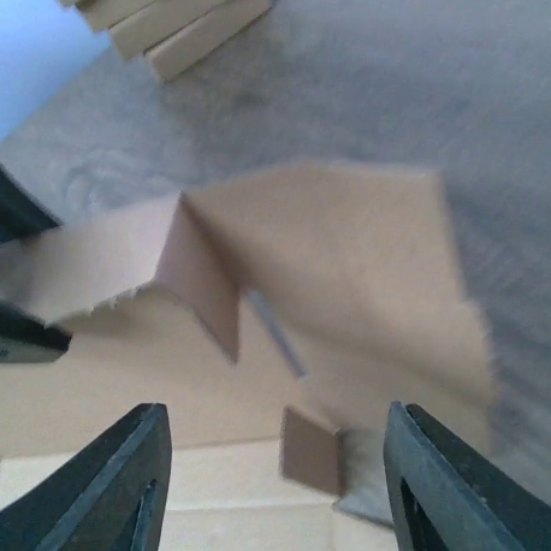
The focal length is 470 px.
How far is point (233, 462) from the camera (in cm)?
21.3
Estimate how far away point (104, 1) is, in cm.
41.5
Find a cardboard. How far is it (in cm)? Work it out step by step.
Position in the image: (184, 48)
Opposite edges: (201, 18), (220, 44)
Size in pixels = √((220 − 201)² + (44 − 18)²) = 32 px
True size ≈ 3.0 cm
Distance from the camera = focal length × true size / size in pixels = 470 × 3.0 / 32 = 44.1 cm
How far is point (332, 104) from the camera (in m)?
0.335
